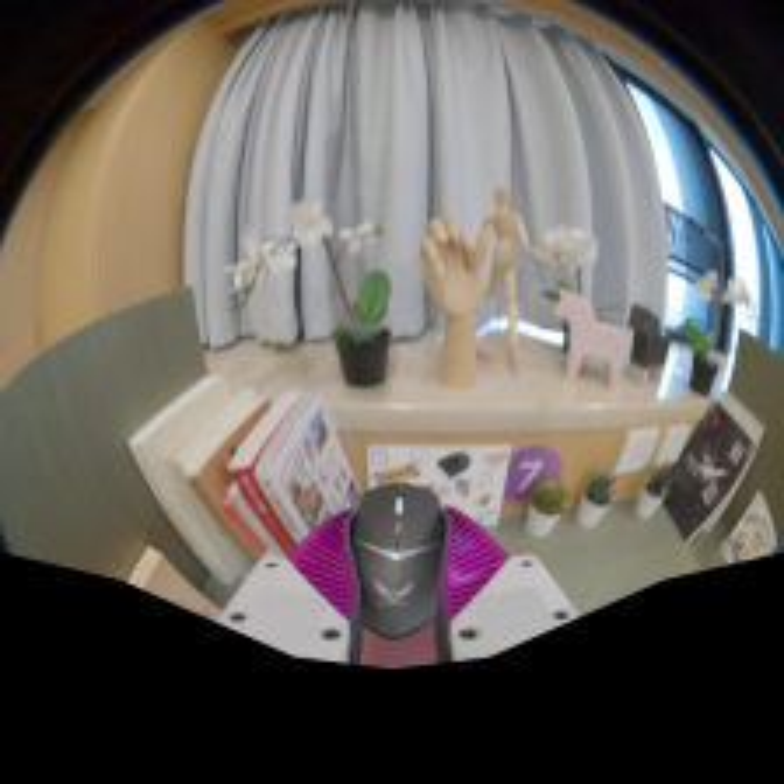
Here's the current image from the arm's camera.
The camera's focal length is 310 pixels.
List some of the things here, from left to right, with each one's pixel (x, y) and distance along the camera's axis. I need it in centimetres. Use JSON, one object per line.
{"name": "white book", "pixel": [166, 432], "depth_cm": 28.2}
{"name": "white orchid plant", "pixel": [309, 222], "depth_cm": 31.8}
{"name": "small potted plant", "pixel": [362, 341], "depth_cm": 42.7}
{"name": "wooden hand model", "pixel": [449, 260], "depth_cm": 38.5}
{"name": "wooden mannequin figure", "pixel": [509, 225], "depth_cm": 44.1}
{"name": "purple round sign", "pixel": [526, 470], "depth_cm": 44.3}
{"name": "small potted plant", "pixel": [547, 498], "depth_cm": 40.7}
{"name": "white orchid plant", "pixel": [568, 246], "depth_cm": 43.2}
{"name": "pink horse figurine", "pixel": [589, 337], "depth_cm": 43.0}
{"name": "small potted plant", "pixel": [596, 498], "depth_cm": 40.7}

